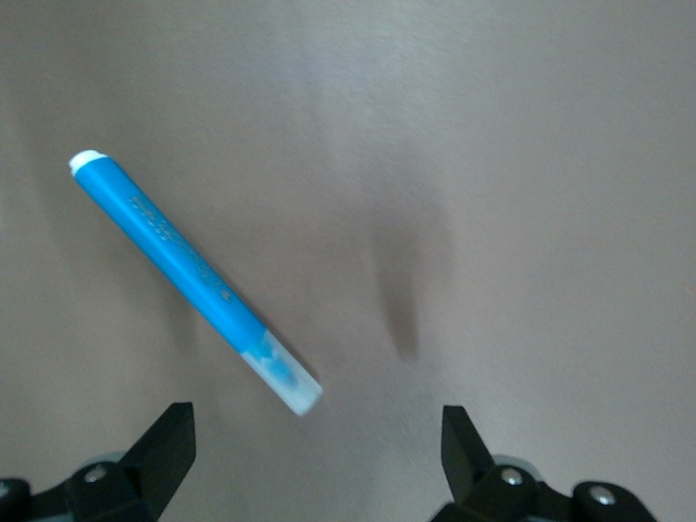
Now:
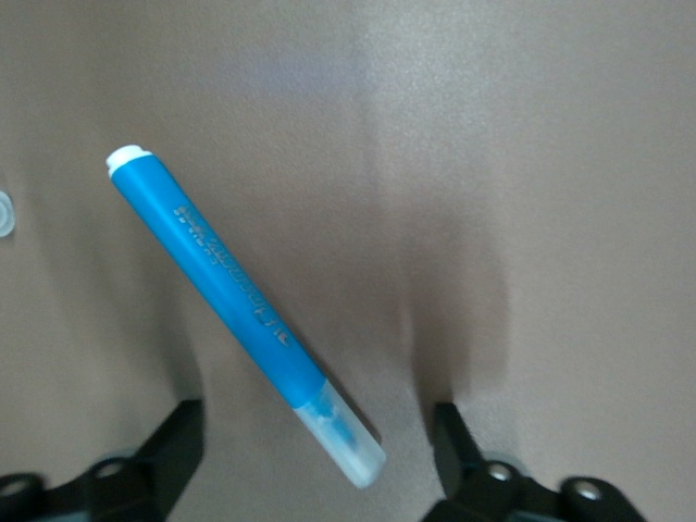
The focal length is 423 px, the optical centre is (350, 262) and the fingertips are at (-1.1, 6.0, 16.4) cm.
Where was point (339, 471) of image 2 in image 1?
[283, 404]
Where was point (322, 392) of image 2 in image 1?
[263, 338]
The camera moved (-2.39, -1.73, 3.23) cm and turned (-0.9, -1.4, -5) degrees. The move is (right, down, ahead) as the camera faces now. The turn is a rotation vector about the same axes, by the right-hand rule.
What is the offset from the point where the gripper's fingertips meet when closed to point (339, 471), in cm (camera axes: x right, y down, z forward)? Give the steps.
In image 1: (283, 404)
Lens distortion: small
Without the rotation = (283, 404) rotated by (0.9, 1.4, 5) degrees = (282, 390)
Disparity in y = 390 - 471 = -81 px
Pixels from centre = 390 - 262 = 128 px
Depth = (focal length * move down - pixels from centre * move ahead) / disparity = (423 * (-1.73) - 128 * 3.23) / (-81) = (-731.79 - 413.44) / (-81) = -1145.23 / (-81) = 14.1 cm
Right of the camera = (x - centre x) * depth / focal length = (339 - 350) * 14.1 / 423 = -0.4 cm
Down from the camera = (y - centre y) * depth / focal length = (471 - 262) * 14.1 / 423 = 7.0 cm
From the fingertips = (right, down, depth) - fingertips = (-0.4, 7.0, 14.1) - (-1.1, 6.0, 16.4) = (0.7, 1.0, -2.3) cm
Between the fingers? yes
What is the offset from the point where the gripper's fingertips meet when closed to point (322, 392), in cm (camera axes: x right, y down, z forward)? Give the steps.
In image 1: (263, 338)
Lens distortion: small
Without the rotation = (263, 338) rotated by (0.9, 1.4, 5) degrees = (268, 323)
Disparity in y = 323 - 392 = -69 px
Pixels from centre = 323 - 262 = 61 px
Depth = (focal length * move down - pixels from centre * move ahead) / disparity = (423 * (-1.73) - 61 * 3.23) / (-69) = (-731.79 - 197.03) / (-69) = -928.82 / (-69) = 13.5 cm
Right of the camera = (x - centre x) * depth / focal length = (322 - 350) * 13.5 / 423 = -0.9 cm
Down from the camera = (y - centre y) * depth / focal length = (392 - 262) * 13.5 / 423 = 4.1 cm
From the fingertips = (right, down, depth) - fingertips = (-0.9, 4.1, 13.5) - (-1.1, 6.0, 16.4) = (0.2, -1.9, -2.9) cm
Between the fingers? no
